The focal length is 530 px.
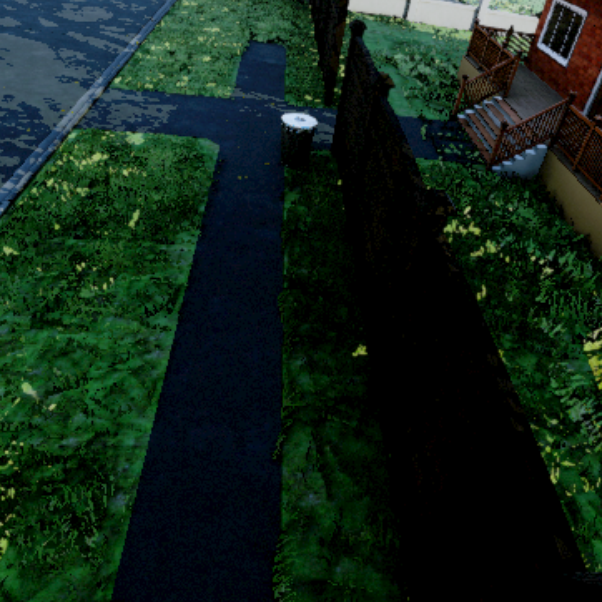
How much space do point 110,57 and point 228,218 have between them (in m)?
8.07

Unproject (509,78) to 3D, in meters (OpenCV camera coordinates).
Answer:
(5.13, -5.46, 12.05)

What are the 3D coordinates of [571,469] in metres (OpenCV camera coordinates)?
(2.81, 1.71, 5.55)

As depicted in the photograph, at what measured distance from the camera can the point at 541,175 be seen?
34.4ft

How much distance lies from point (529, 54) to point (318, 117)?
7.91 metres

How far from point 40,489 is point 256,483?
1.83 m

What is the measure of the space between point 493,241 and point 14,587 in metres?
7.31

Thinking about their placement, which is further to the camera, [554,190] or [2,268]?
[554,190]

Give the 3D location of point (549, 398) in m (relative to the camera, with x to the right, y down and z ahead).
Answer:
(2.94, 1.12, 6.23)

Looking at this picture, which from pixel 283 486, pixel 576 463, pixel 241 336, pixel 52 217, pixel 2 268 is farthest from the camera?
pixel 52 217

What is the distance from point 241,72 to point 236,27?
14.1ft

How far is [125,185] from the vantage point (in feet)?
28.9

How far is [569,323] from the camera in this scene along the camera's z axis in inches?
286

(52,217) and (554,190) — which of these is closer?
(52,217)

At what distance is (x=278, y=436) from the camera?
221 inches

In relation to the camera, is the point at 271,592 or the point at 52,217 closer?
the point at 271,592

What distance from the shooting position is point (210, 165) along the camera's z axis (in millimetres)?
9625

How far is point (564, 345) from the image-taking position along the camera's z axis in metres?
6.93

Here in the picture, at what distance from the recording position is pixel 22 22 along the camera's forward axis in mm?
14504

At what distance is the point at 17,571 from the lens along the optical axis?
4553 mm

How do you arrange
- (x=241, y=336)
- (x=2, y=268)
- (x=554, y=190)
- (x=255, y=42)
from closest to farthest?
(x=241, y=336)
(x=2, y=268)
(x=554, y=190)
(x=255, y=42)

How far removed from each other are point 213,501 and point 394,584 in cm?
169

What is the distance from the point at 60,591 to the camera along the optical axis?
4.49 metres
